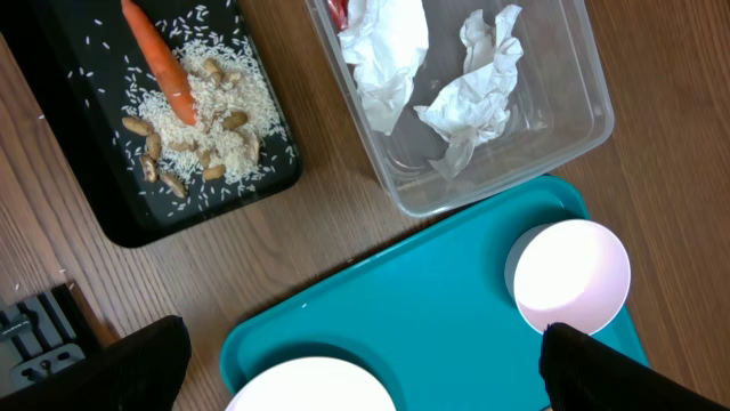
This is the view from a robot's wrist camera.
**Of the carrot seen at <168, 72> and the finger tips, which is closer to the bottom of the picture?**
The finger tips are nearer the bottom of the picture than the carrot seen at <168, 72>.

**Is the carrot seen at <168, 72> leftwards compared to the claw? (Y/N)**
Y

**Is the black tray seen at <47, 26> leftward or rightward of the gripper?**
left

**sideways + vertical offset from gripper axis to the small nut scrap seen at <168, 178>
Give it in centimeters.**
It's 18.9 centimeters to the left and 5.8 centimeters down.

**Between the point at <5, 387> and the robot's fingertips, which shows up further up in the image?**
The robot's fingertips are further up in the image.

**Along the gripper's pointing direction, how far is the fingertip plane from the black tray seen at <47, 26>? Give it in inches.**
11.6 inches ahead.

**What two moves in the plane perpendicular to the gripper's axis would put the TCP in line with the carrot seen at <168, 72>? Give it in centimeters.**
In the gripper frame, pointing the fingers straight at the carrot seen at <168, 72> calls for a shift of 17.3 centimeters to the left and 3.6 centimeters up.

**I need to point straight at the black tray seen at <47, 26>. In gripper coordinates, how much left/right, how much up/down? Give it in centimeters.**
The sideways and vertical offset from the gripper's axis to the black tray seen at <47, 26> is 28.6 centimeters to the left and 7.2 centimeters up.

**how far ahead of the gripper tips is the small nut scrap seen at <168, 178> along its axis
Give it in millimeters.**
About 255 millimeters, forward only.

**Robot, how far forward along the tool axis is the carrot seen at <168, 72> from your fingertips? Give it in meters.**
Looks like 0.268 meters.

